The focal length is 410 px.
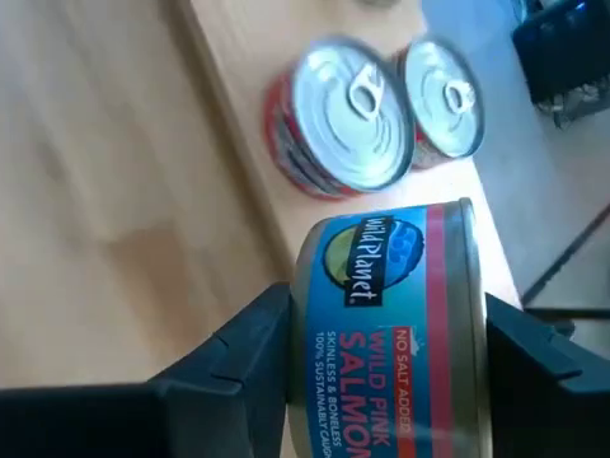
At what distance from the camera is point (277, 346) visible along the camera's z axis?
8.0cm

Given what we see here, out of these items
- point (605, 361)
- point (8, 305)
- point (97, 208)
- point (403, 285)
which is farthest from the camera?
point (97, 208)

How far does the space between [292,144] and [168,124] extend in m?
0.083

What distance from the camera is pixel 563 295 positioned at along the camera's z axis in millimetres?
2166

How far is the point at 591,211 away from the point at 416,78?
293.2 centimetres

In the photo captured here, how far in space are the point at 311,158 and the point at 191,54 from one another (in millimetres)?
114

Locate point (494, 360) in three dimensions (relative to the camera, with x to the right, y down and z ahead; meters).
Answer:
(0.036, 0.025, 0.075)

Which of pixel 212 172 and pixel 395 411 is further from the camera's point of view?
pixel 212 172

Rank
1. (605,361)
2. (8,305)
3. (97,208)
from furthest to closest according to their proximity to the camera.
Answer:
(97,208) → (8,305) → (605,361)

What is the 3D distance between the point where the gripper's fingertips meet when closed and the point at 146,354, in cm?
15.2

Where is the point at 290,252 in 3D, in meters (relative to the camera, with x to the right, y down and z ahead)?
(-0.007, 0.012, 0.219)

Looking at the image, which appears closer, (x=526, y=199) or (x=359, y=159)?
(x=359, y=159)

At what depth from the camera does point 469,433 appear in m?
0.076

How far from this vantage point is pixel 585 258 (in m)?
2.392

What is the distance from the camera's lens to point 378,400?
80 mm

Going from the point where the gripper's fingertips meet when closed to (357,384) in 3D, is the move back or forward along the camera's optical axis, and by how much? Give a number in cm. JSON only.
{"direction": "back", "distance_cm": 2.6}

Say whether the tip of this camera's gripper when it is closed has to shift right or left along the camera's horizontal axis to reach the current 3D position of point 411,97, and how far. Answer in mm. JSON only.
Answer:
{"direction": "right", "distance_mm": 45}

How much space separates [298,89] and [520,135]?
91.54 inches

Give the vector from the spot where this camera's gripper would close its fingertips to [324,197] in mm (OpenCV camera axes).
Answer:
(-8, -36, 122)

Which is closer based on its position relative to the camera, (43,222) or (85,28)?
(43,222)

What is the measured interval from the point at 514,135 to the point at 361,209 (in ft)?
7.212

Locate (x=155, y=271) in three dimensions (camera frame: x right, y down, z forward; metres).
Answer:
(-0.077, 0.022, 0.222)

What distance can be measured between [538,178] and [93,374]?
2.463 m

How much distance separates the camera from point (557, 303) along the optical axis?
83.26 inches

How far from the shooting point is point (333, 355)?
0.084 metres

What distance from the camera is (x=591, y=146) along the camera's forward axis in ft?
8.870

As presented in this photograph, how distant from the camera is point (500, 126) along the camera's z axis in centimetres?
204.2
